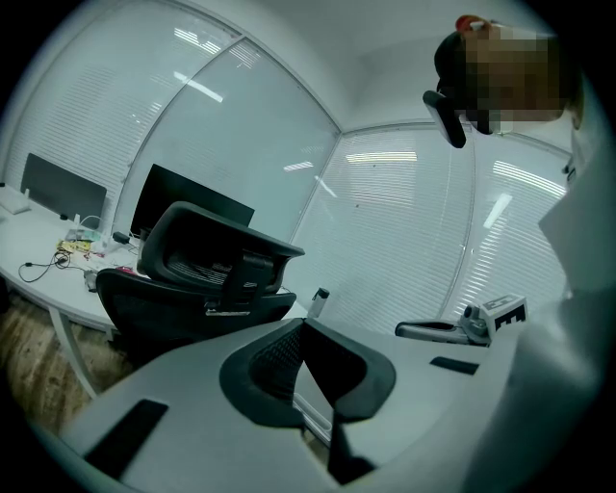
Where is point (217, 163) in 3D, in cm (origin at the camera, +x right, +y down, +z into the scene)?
(-54.2, -51.8, 74.0)

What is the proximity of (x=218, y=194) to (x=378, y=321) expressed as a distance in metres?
1.113

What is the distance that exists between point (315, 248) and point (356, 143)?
1.050 m

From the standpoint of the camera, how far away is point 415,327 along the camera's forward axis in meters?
0.164

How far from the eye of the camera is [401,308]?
2.051ft

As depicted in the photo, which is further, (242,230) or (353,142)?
(353,142)

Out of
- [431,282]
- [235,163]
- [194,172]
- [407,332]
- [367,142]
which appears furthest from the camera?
[367,142]

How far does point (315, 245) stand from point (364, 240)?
38.7 centimetres

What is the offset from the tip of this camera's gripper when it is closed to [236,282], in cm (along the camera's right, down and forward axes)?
(-11.5, 0.2, 10.1)

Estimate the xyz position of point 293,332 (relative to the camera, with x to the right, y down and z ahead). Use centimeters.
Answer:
(-0.8, 5.8, 9.0)

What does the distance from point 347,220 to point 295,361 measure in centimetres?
97.7

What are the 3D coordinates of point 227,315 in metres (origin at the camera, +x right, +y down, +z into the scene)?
(-0.154, 0.136, 0.253)

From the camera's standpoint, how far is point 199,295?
0.723ft

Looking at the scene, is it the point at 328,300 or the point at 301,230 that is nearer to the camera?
the point at 328,300

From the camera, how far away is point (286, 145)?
98.6 cm

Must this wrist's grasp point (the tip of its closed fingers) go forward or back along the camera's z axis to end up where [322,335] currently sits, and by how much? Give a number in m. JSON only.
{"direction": "back", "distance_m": 0.027}

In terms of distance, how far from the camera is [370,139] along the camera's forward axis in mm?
1048

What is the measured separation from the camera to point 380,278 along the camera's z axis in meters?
0.742

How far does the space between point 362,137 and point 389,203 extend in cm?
81.2

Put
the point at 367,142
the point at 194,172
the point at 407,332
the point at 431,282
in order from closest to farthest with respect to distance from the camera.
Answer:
the point at 407,332
the point at 431,282
the point at 194,172
the point at 367,142

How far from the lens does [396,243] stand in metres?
0.734

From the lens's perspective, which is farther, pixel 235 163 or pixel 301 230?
pixel 301 230

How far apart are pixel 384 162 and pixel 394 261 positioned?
737 mm

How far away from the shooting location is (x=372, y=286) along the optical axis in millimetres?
756

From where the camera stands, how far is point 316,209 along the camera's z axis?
1.222 metres

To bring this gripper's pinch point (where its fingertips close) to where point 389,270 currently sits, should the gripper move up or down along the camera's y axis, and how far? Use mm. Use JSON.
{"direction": "down", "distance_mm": 73}

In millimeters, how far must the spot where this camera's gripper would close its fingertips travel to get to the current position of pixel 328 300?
869
